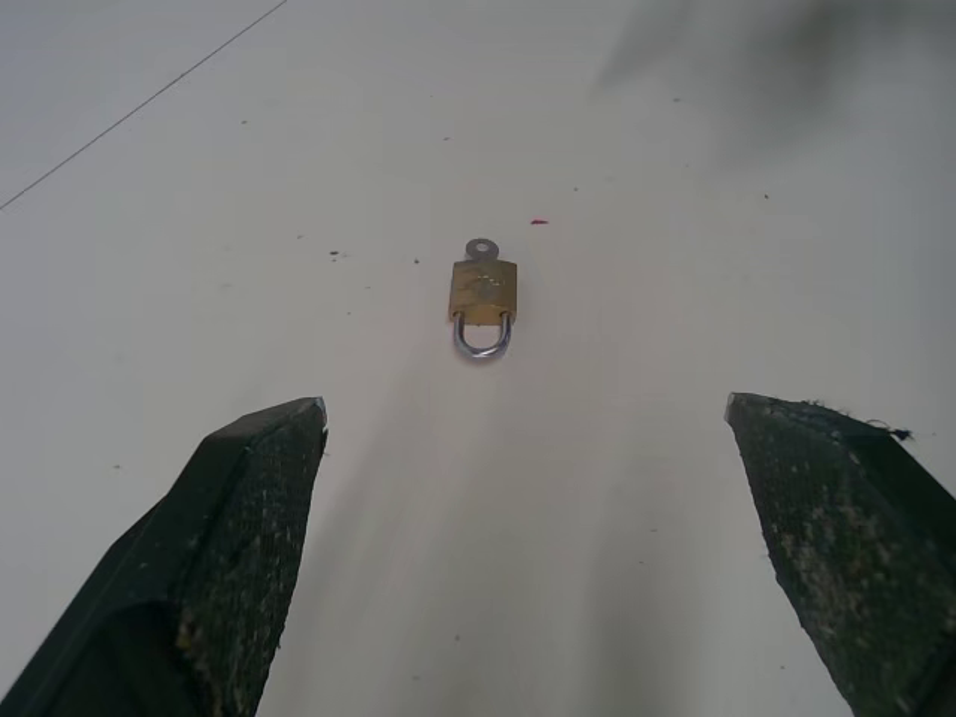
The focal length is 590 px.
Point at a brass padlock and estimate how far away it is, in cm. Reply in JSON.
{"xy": [483, 299], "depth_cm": 20.1}
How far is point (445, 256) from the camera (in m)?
0.221
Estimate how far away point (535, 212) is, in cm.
23.2
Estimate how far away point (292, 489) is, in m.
0.087
